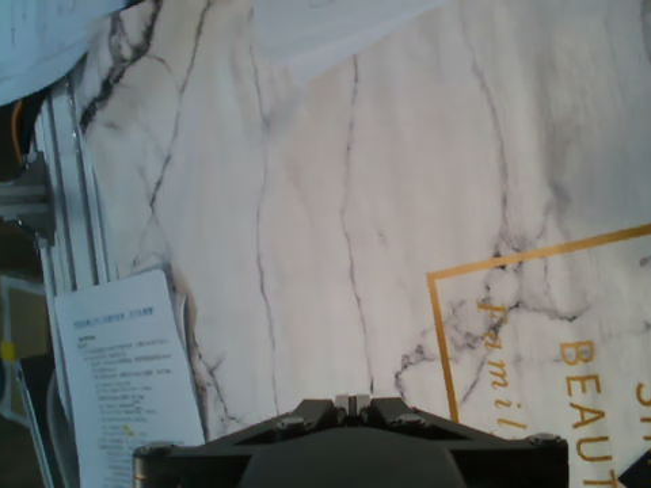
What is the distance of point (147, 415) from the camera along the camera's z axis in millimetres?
581

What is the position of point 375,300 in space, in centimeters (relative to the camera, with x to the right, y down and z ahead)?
(3.4, 3.8, 41.5)

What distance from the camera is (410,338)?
0.401 metres

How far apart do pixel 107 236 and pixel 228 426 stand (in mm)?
217

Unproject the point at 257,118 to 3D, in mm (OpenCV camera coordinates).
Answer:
(-51, -94, 464)

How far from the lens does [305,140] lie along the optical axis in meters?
0.438

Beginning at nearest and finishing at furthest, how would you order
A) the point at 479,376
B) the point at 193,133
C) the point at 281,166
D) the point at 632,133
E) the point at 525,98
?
the point at 632,133 → the point at 525,98 → the point at 479,376 → the point at 281,166 → the point at 193,133

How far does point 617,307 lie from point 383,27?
0.720ft

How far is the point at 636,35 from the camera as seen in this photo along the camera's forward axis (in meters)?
0.299

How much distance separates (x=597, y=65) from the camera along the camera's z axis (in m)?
0.312

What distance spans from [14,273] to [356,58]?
1.526 meters

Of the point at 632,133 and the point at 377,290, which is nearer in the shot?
the point at 632,133

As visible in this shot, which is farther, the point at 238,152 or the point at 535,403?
the point at 238,152

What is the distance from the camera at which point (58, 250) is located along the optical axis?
651mm

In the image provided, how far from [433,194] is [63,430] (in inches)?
20.17

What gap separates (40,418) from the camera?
76.0 cm

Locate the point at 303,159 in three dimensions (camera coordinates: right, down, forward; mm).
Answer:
(-16, -61, 441)

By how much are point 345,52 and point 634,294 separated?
0.234 meters

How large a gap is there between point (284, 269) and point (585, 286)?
0.219 metres

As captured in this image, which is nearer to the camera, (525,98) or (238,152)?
(525,98)

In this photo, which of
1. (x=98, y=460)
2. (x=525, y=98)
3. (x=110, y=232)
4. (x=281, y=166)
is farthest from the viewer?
(x=98, y=460)

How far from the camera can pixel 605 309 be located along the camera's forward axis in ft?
1.059

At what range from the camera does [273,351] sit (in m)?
0.478
